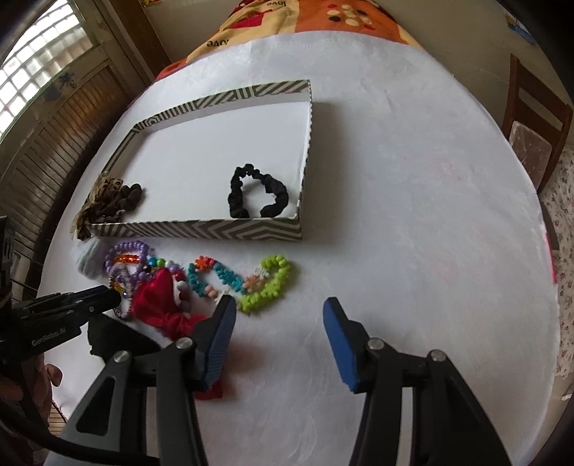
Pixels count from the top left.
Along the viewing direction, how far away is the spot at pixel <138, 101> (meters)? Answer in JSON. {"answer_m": 0.395}
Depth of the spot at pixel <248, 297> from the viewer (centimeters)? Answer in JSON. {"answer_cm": 15.8}
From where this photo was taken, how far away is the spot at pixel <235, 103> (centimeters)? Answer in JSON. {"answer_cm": 27.9}
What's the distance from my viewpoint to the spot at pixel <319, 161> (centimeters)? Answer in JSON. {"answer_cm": 20.8}
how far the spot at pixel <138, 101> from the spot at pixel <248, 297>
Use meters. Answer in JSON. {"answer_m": 0.584}
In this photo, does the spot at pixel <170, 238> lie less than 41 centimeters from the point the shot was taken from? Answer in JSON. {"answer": true}
